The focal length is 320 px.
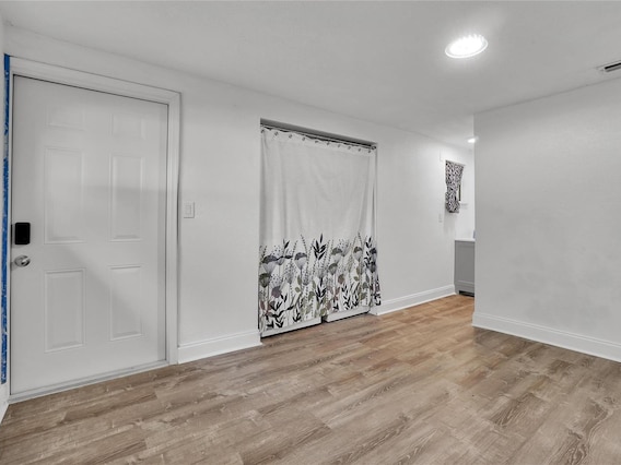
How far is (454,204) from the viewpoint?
15.8ft

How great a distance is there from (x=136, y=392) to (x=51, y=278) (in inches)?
37.1

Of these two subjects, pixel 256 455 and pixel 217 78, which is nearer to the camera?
pixel 256 455

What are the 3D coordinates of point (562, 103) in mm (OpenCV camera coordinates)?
(2295, -1180, 2834)

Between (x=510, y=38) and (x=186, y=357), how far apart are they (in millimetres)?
3251

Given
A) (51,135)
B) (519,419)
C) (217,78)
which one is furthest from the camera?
(217,78)

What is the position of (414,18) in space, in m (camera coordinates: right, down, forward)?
(0.61, -1.25, 1.85)

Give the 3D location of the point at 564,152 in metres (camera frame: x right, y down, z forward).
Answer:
(2.31, -0.73, 2.83)

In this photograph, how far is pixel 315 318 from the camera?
11.5 ft

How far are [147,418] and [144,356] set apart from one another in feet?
2.44

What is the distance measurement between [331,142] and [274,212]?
1.04m

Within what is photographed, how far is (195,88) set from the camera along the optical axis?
266cm

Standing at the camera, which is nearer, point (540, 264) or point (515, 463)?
point (515, 463)

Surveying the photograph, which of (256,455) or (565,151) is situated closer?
(256,455)

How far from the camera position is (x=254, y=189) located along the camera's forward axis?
295cm

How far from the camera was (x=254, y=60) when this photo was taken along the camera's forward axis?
2.41 m

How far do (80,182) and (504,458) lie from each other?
300 cm

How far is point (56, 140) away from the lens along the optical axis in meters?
2.22

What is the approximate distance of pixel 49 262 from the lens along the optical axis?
2.22 meters

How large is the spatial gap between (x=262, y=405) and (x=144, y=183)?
1.81 m

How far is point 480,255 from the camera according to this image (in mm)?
3444

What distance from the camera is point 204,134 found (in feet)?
8.81

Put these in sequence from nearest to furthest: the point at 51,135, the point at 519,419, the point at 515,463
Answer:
the point at 515,463, the point at 519,419, the point at 51,135
